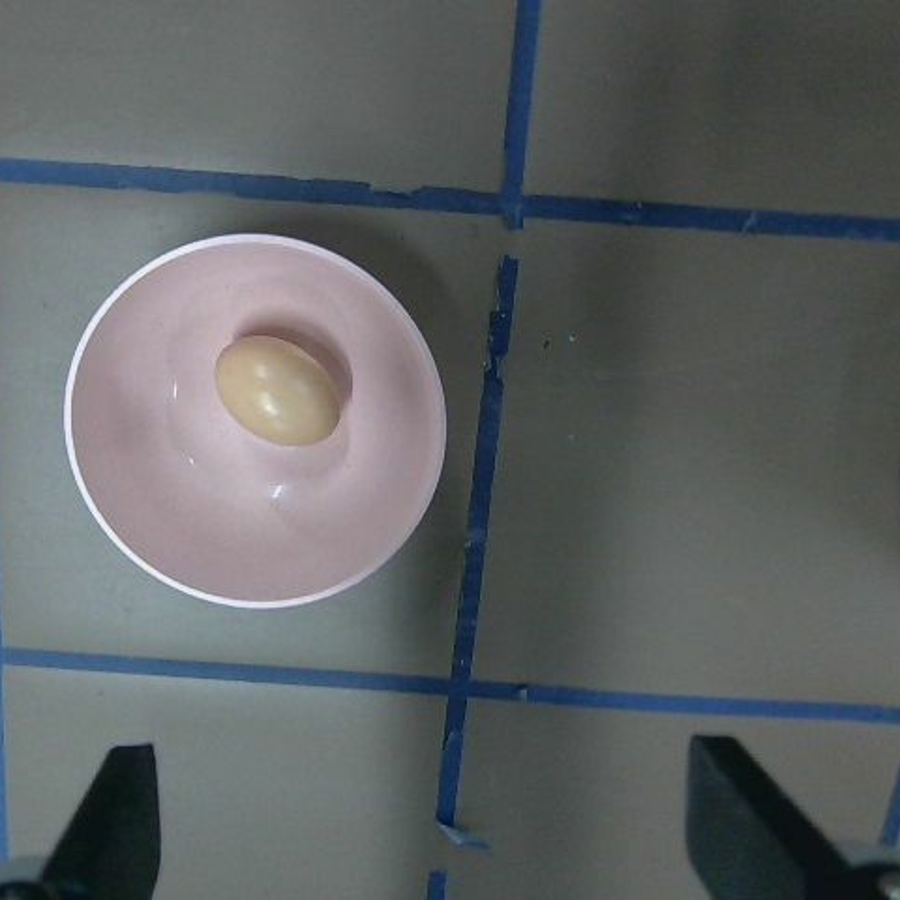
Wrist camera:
- Is the egg at <280, 390> located at the right of the gripper, in this picture? Return JSON.
- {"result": false}
- How far ahead of the fingertips, along the approach axis, is the egg at <280, 390>? I need it in m. Return JSON.
- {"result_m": 0.183}
- Camera frame question: should the TCP go up or down to point at the egg at <280, 390>? Return JSON.
- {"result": "up"}
